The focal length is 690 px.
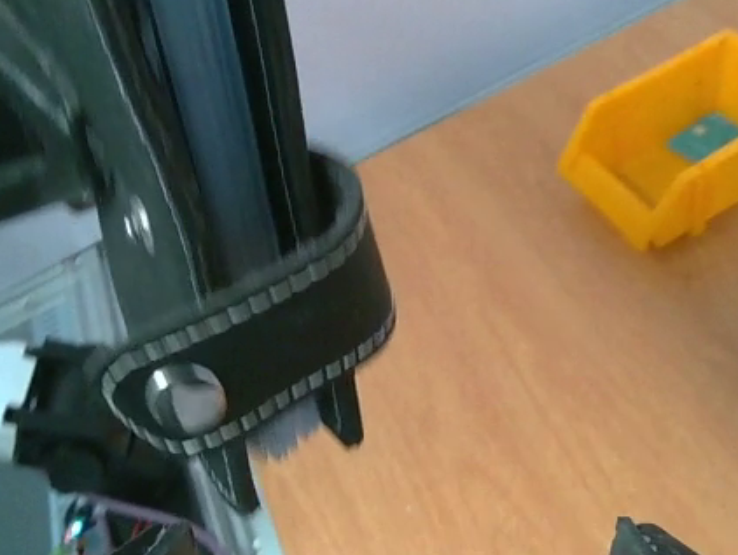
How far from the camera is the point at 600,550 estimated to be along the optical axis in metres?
0.42

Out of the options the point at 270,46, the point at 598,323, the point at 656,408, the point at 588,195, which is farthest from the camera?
the point at 588,195

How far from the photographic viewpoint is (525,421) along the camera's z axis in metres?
0.50

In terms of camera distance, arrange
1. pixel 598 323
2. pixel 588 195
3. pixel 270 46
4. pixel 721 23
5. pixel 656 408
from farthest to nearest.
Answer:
pixel 721 23
pixel 588 195
pixel 598 323
pixel 656 408
pixel 270 46

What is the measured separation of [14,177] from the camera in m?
0.16

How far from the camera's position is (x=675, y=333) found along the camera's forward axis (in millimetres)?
504

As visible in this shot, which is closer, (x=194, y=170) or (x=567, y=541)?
(x=194, y=170)

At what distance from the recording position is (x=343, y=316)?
4.10 inches

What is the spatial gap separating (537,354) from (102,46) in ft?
1.56

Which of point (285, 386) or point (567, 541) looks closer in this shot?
point (285, 386)

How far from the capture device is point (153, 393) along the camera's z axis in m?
0.10

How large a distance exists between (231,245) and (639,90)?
1.813 ft

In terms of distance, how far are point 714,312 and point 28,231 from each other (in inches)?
25.69

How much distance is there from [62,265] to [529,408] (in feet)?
1.74

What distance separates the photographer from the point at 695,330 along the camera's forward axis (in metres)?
0.50

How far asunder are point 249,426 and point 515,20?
765 millimetres

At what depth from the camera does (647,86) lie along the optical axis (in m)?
0.57

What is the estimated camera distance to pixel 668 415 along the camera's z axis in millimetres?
466

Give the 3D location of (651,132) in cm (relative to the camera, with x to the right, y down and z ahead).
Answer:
(25.2, -12.9, 60.8)

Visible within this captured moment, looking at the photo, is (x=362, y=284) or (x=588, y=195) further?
(x=588, y=195)

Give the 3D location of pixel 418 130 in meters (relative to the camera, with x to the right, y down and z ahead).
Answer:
(0.054, -0.156, 0.744)

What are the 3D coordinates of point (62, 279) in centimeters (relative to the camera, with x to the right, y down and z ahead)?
(-32.6, 0.3, 74.6)

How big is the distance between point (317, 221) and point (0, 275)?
2.433 ft
